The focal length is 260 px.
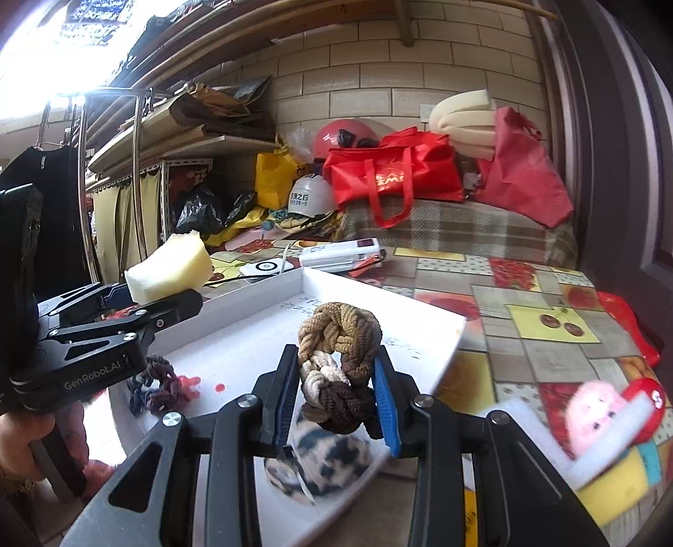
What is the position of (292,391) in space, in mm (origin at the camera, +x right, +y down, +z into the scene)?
(-16, 41, 92)

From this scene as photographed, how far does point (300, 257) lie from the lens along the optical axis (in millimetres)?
473

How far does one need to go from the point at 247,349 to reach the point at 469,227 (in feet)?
2.097

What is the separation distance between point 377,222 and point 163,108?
791 millimetres

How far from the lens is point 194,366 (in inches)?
9.19

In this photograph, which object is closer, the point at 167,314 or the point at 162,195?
the point at 167,314

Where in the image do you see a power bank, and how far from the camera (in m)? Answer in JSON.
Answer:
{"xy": [341, 252], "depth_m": 0.466}

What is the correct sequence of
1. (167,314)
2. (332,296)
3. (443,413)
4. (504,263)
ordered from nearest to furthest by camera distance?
1. (443,413)
2. (167,314)
3. (332,296)
4. (504,263)

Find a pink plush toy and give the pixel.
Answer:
(597, 412)

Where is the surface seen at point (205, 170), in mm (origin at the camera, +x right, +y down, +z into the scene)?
(-616, -547, 1049)

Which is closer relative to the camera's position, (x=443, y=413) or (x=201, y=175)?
(x=443, y=413)

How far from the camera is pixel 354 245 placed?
0.478 metres

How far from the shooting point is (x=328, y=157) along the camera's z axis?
0.749 meters

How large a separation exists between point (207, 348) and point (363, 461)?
217 millimetres

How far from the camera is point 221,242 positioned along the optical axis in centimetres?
106.6

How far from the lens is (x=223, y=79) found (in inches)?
40.74

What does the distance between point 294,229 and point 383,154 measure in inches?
15.39

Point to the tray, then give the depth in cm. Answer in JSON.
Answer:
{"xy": [253, 302], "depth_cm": 33.5}

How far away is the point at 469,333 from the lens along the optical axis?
295mm

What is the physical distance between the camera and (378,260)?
447 mm
